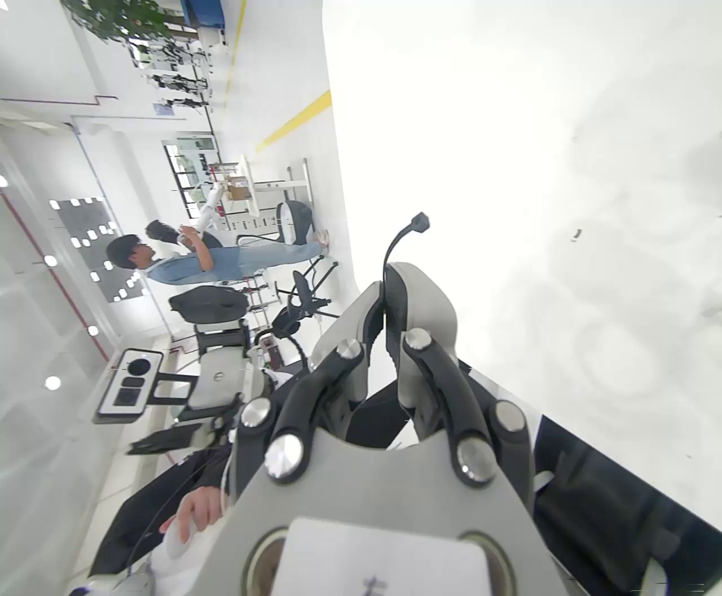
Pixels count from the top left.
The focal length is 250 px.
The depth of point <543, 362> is 0.271 m.
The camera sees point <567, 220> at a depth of 0.219 m.
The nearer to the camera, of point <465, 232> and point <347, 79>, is point <465, 232>.
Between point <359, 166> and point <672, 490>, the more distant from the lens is point <359, 166>.
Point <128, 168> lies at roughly 5.245 m from the camera.
